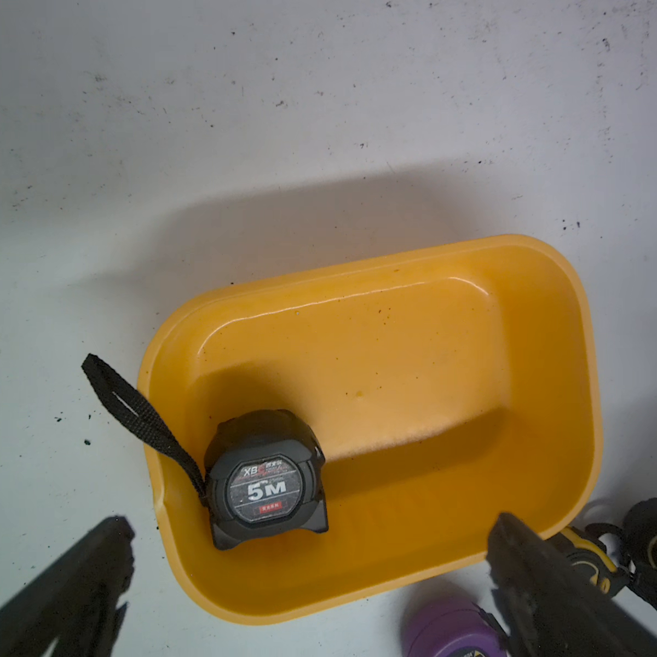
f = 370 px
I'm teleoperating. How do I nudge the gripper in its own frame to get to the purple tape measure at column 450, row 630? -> Right by 3.9 inches, down by 8.3 inches, forward by 3.1 inches
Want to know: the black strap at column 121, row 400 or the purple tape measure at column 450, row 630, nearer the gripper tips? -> The black strap
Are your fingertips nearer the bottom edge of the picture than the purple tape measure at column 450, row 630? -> No
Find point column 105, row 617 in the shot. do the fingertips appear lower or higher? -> Higher
